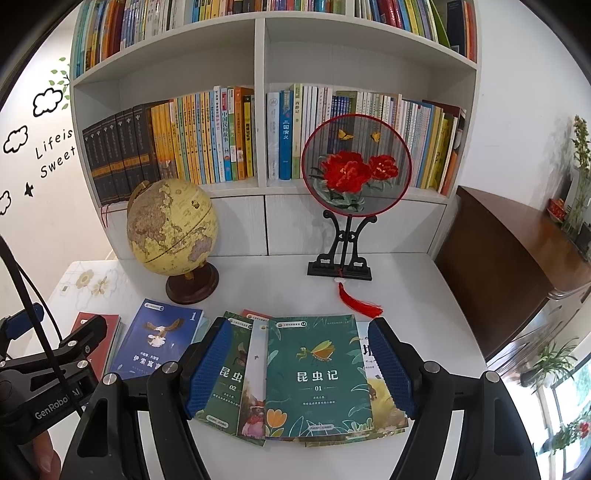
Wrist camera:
Is point (152, 274) in excess of 30 cm from the lens? Return a boolean. true
Estimate depth: point (378, 386). Give it in centimeters. Leave out the unit. 33.1
Are the camera and point (356, 321) separated by more than 97 cm? Return a boolean. false
If I'm looking through this camera, how far away is point (364, 425) (centimeters)? Leave out the unit. 26.9
For my depth test, please say which of point (482, 343) and point (436, 377) is the farther object. point (482, 343)
depth of point (356, 197)
Give it in centimeters. Leave out the unit. 42.0
